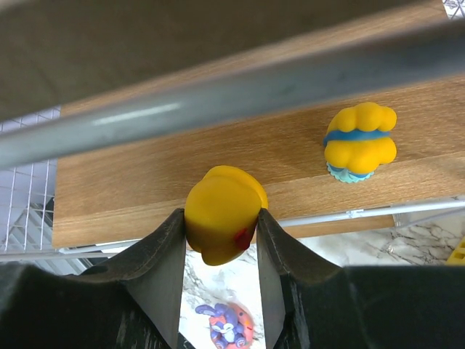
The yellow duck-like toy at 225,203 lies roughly 2.2 cm from the fingertips.
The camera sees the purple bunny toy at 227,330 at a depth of 36.7 cm.
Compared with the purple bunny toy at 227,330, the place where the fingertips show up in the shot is higher.
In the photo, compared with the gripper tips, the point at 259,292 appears lower.
